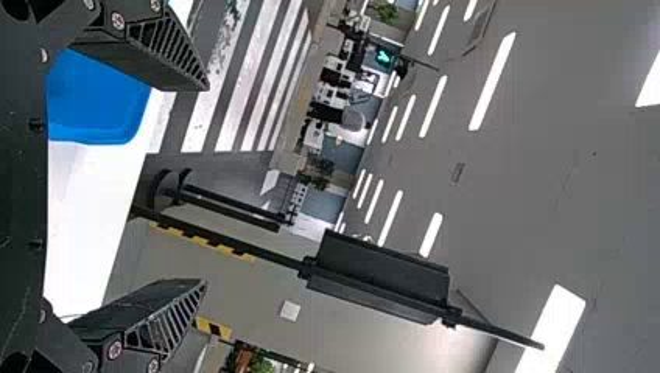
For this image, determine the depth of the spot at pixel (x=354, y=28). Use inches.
282.0 in
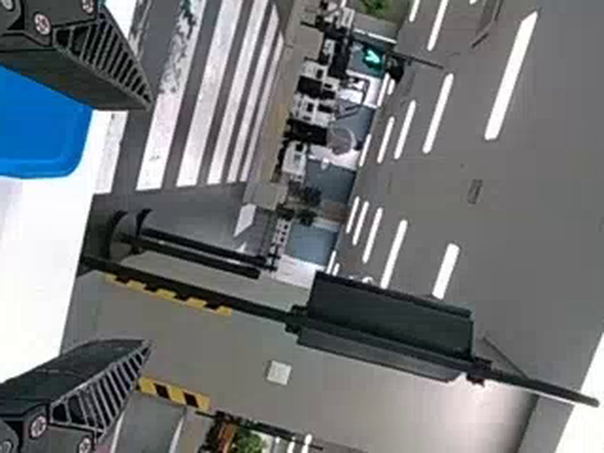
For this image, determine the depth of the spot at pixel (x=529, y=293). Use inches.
108.7 in
